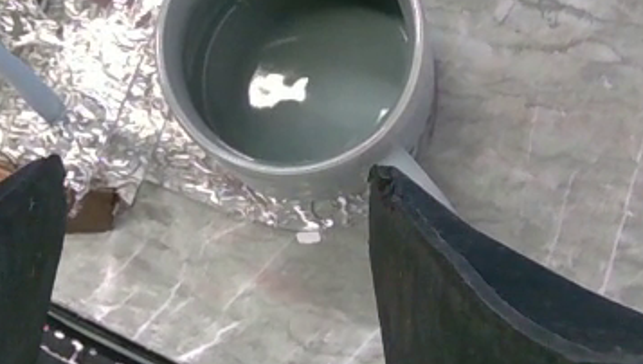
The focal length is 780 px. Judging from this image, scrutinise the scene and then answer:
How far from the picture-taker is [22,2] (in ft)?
0.93

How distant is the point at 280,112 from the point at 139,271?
0.09 meters

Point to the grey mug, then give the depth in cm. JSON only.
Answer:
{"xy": [294, 38], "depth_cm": 33.8}

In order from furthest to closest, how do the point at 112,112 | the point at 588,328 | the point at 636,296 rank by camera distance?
1. the point at 636,296
2. the point at 112,112
3. the point at 588,328

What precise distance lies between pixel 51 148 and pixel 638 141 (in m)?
0.23

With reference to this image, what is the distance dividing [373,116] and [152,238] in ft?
0.36

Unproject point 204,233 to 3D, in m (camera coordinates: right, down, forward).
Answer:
(-0.052, 0.022, 0.342)

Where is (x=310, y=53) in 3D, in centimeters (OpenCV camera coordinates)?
(-0.5, -5.6, 33.9)

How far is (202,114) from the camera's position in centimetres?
30.3

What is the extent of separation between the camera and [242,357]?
13.35 inches

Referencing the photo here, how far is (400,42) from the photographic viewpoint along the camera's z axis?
0.33 meters

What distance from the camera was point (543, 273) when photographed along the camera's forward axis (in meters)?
0.10

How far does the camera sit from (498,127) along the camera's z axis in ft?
1.10

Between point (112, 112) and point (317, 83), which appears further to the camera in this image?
point (317, 83)

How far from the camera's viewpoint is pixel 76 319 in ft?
1.13

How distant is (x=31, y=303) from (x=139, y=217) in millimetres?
221

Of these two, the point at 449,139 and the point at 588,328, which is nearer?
the point at 588,328

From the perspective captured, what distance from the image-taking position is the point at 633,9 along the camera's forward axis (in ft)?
1.09
